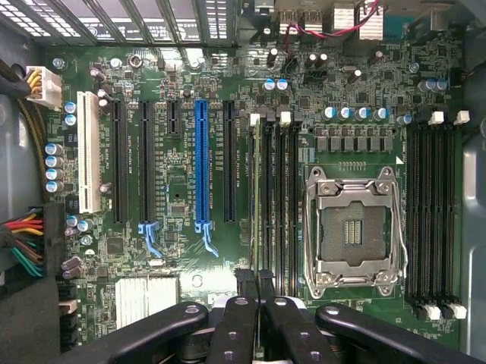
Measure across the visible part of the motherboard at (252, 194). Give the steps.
Real size ≈ 31.7 cm
Opposite edges: (52, 199), (460, 189)
Size in pixels = √((460 − 52)² + (199 − 189)²) = 408 px
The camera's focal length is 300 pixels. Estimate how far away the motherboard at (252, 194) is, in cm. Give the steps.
Distance = focal length × real size ÷ size in pixels = 300 × 31.7 ÷ 408 = 23.3 cm
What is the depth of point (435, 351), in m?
0.08
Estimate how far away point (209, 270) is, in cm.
23.0
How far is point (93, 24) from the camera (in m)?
0.19
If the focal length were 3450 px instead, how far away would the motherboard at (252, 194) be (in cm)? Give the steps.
Distance = focal length × real size ÷ size in pixels = 3450 × 31.7 ÷ 408 = 268.1 cm
